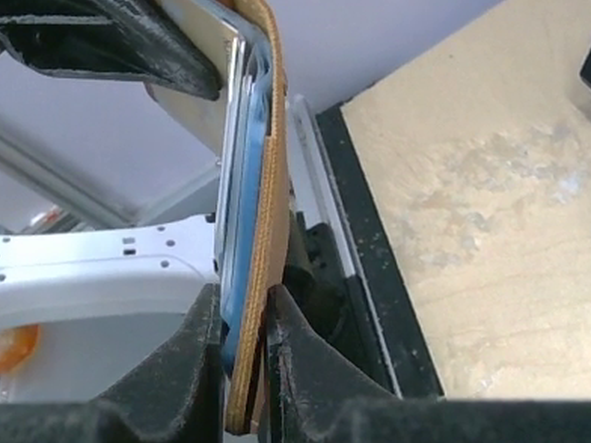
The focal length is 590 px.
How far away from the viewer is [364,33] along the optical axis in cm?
65.6

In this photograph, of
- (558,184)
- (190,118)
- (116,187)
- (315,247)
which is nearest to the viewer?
(190,118)

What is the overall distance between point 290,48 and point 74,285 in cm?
38.1

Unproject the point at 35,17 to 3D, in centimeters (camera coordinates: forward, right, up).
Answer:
(18.0, -8.2, 6.4)

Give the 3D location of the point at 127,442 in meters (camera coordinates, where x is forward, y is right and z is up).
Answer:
(0.041, -0.012, -0.016)

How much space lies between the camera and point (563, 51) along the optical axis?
54.1 cm

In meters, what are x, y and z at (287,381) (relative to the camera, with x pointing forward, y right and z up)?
(0.086, -0.001, -0.023)

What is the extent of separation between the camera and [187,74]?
16.7 cm

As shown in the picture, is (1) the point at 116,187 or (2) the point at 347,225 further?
(1) the point at 116,187

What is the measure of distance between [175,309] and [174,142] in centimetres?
34.3

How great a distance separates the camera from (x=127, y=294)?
409 mm

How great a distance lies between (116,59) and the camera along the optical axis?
0.188 meters

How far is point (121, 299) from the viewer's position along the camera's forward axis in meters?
0.411

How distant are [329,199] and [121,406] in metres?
0.542

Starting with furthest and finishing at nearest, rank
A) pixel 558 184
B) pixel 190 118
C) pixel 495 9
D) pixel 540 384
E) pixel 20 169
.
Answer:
pixel 20 169, pixel 495 9, pixel 558 184, pixel 540 384, pixel 190 118

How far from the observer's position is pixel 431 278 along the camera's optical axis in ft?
1.651

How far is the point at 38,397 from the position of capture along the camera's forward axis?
0.729 m

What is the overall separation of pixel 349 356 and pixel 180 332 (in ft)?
1.325

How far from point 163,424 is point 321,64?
646mm

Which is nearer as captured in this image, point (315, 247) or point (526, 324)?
point (526, 324)

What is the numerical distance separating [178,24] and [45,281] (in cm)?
27.8

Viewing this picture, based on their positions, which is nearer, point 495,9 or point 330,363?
point 330,363

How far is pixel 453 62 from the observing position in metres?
0.612
